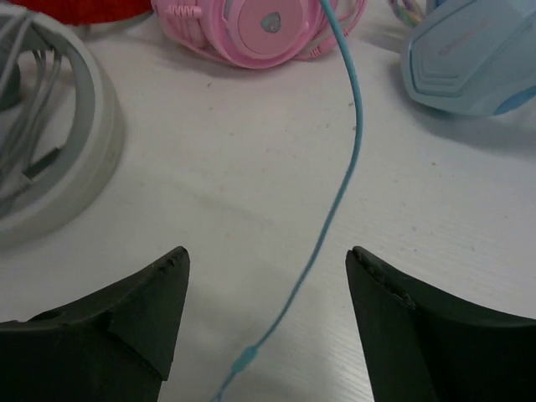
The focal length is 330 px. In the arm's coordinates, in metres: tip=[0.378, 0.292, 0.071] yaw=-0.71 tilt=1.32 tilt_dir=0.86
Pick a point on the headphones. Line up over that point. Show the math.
Headphones: pixel (248, 33)
Spot straight below the gripper: (269, 294)
Error right in the picture ≈ -0.015 m
Error up in the picture ≈ 0.190 m
Picture right, in the arm's axes = (cos(yaw), sin(yaw)) = (cos(-0.71), sin(-0.71)) = (0.758, -0.652)
Picture up, in the arm's axes = (-sin(yaw), cos(yaw)) = (0.652, 0.758)
Move = error right · picture right + error up · picture up = -0.015 · (0.758, -0.652) + 0.190 · (0.652, 0.758) = (0.113, 0.154) m
Goal = tip + move = (0.378, 0.292) + (0.113, 0.154) = (0.491, 0.446) m
Distance to move = √(0.113² + 0.154²) = 0.191 m
Lined up before moving (within 0.02 m)? 0.191 ≥ 0.02, so no
